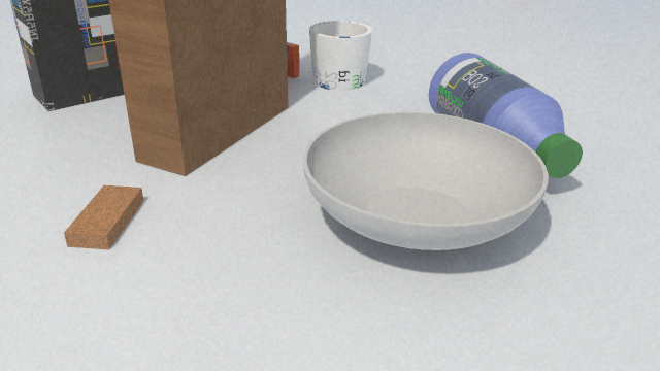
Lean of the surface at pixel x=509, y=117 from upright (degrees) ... 32
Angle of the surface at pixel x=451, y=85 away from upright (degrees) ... 30
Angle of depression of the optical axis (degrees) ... 30
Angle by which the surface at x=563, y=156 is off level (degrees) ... 90
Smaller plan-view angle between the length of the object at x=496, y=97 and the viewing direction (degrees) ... 19
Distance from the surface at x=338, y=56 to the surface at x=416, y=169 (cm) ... 19.6
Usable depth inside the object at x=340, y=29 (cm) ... 5.2
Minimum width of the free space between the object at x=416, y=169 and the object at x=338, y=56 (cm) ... 16.0
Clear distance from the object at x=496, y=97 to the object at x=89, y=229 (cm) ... 25.5
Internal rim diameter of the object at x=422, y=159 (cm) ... 15.2
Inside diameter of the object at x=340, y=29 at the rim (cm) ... 5.5
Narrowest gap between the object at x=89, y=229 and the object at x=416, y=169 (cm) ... 12.0
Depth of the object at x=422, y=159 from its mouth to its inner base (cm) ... 4.2
